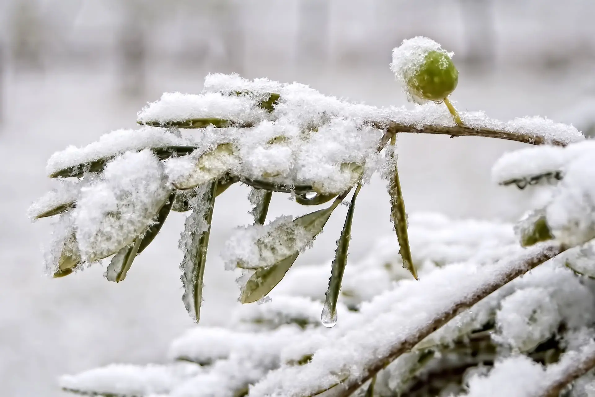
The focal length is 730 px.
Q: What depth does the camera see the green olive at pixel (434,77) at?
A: Estimated at 24.1 cm.
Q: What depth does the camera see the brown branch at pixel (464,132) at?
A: Estimated at 25.1 cm.
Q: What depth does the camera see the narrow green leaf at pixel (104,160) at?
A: Estimated at 25.3 cm.
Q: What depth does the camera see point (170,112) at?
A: Estimated at 25.2 cm.
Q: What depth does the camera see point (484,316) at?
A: Estimated at 32.7 cm.
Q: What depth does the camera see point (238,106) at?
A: Estimated at 25.5 cm.
